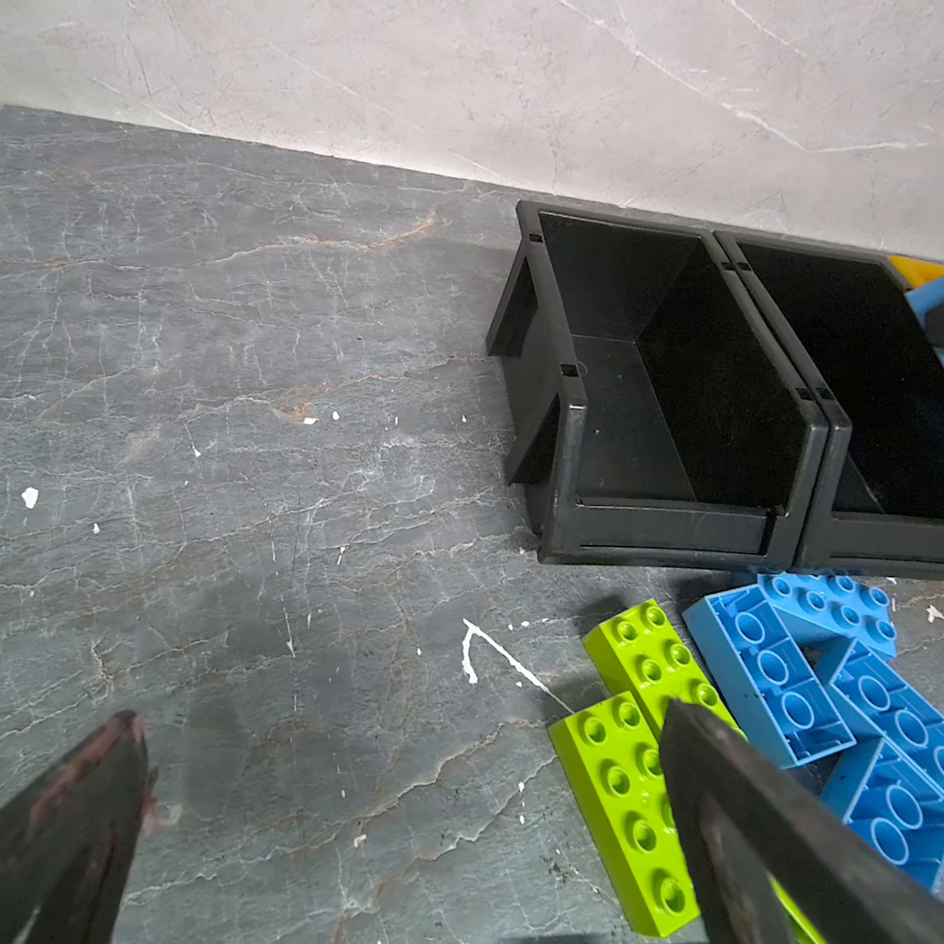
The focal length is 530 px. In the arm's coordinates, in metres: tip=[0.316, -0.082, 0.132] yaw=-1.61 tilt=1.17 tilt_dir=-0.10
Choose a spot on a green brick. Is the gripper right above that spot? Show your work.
Green brick: at (639, 654)
Where the gripper would land: (356, 843)
Error right in the picture: about 0.114 m
Error up in the picture: about 0.060 m
Picture right, in the arm's axes = (cos(yaw), sin(yaw)) = (cos(-1.61), sin(-1.61)) = (-0.039, -0.999)
Picture up, in the arm's axes = (-sin(yaw), cos(yaw)) = (0.999, -0.039)
Move = error right * picture right + error up * picture up = 0.114 * (-0.039, -0.999) + 0.060 * (0.999, -0.039) = (0.055, -0.116) m
Goal = tip + move = (0.316, -0.082) + (0.055, -0.116) = (0.371, -0.198) m
Distance to move = sqrt(0.055^2 + (-0.116)^2) = 0.128 m
Lined up (within 0.02 m)? 0.128 >= 0.02, so no
